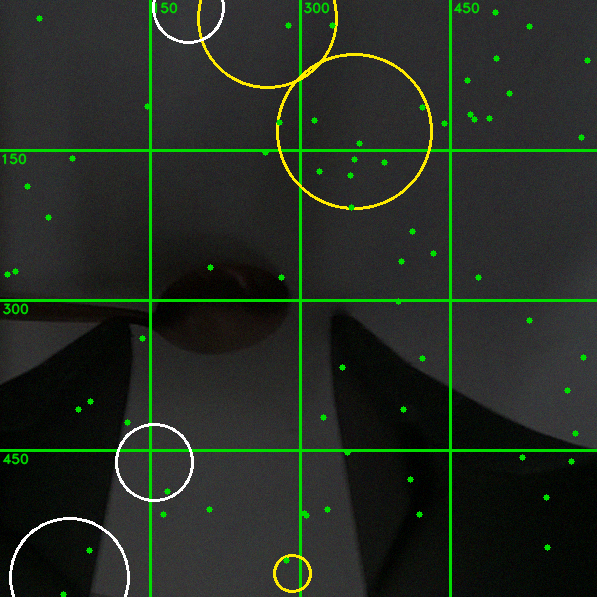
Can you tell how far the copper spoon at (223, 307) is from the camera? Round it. around 0.14m
